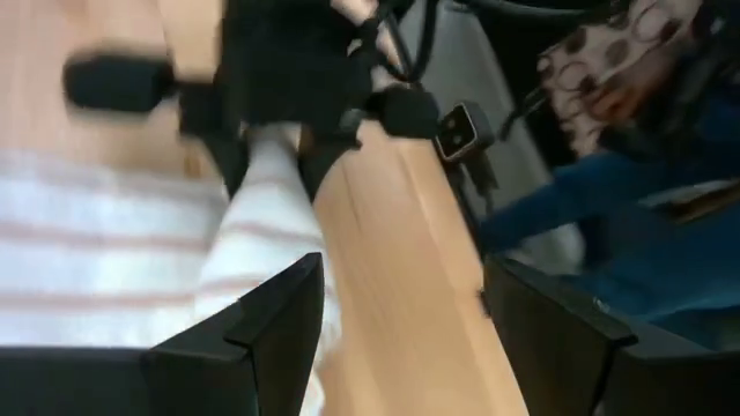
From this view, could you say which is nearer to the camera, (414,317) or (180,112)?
(180,112)

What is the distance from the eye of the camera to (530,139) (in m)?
1.955

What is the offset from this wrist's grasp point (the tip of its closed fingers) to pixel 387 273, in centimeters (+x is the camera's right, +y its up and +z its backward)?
(0.2, -3.1, -19.7)

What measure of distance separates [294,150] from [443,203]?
0.605ft

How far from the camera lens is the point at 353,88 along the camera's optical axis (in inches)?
6.60

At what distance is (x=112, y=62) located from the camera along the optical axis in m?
0.181

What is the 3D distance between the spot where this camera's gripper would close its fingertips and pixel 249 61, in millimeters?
106

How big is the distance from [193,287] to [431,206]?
0.724 ft

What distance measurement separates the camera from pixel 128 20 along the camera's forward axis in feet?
0.917

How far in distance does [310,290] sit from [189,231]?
184 millimetres

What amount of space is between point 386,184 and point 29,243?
0.817 ft

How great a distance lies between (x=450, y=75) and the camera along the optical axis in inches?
77.90

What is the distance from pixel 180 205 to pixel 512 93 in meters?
2.126

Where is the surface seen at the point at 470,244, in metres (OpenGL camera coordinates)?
(0.096, -0.033, -0.370)

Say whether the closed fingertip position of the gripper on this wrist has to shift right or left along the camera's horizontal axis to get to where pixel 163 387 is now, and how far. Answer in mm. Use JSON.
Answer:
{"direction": "left", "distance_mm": 32}

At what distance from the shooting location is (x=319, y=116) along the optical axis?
0.170 metres

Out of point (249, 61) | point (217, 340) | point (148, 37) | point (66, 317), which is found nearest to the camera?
point (217, 340)

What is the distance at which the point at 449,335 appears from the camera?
31.3 centimetres

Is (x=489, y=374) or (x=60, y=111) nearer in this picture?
(x=60, y=111)

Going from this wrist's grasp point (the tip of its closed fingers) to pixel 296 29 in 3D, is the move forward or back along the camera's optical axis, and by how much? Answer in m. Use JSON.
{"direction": "forward", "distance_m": 0.060}

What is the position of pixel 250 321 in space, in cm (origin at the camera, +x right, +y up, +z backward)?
(-2.2, -2.0, -6.8)

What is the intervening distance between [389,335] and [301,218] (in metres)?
0.125

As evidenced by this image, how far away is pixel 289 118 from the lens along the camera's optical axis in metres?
0.167

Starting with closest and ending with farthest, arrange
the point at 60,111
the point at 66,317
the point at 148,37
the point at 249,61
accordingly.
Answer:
the point at 249,61, the point at 66,317, the point at 60,111, the point at 148,37

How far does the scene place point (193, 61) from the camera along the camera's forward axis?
293mm

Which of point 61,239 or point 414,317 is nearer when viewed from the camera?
point 61,239

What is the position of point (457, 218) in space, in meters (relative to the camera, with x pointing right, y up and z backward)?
(0.084, -0.008, -0.375)
